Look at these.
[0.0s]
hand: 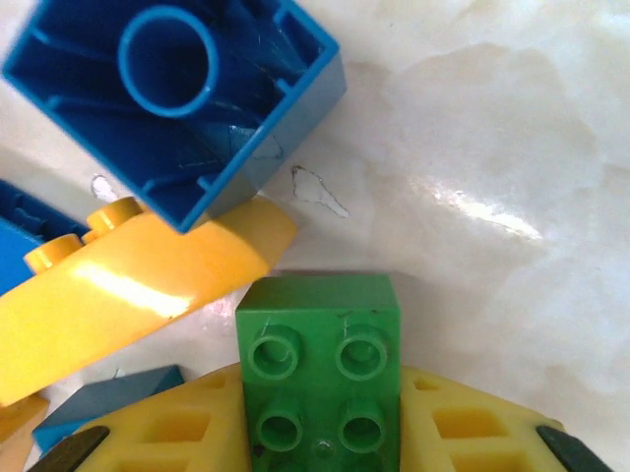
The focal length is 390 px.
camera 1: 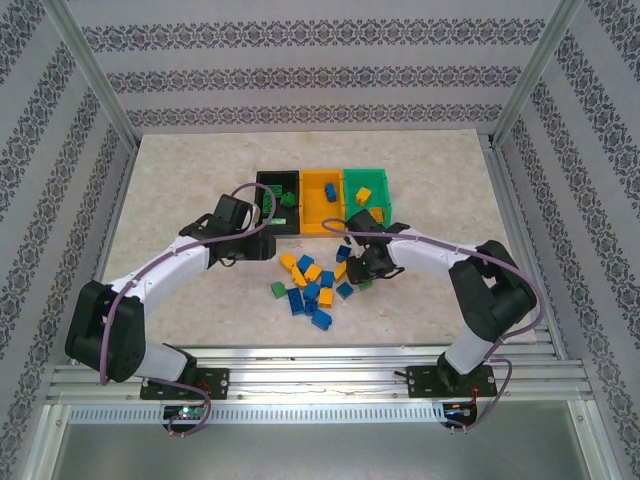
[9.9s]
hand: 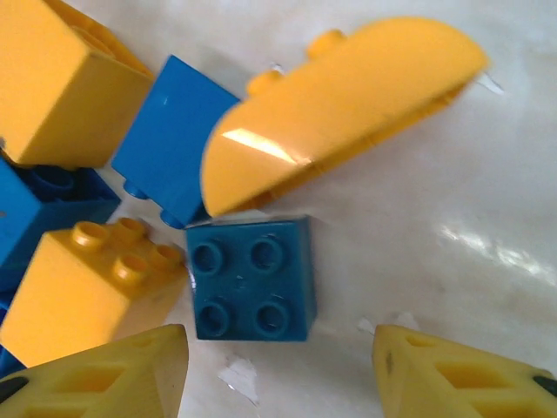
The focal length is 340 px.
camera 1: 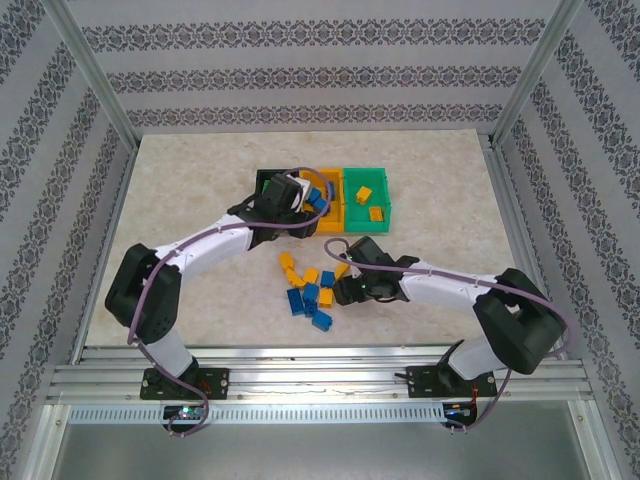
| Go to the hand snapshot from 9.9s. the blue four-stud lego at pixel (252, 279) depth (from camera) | 3.5 inches |
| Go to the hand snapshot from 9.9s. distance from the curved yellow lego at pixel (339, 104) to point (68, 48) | 2.8 inches |
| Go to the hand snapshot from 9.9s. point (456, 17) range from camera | 3.5 inches |
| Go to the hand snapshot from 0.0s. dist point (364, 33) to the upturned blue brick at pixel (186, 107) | 2.0 inches |
